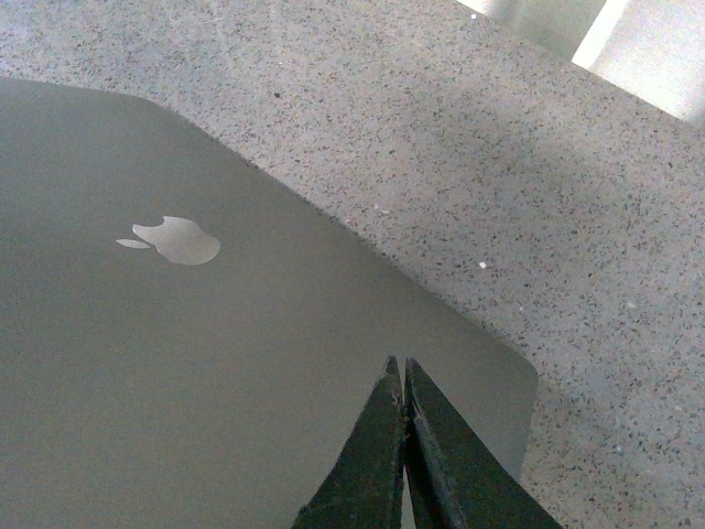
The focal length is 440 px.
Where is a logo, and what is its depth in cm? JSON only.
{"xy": [180, 239], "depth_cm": 25.6}
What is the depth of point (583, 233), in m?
0.264
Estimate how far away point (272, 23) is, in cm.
33.5
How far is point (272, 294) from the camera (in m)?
0.242
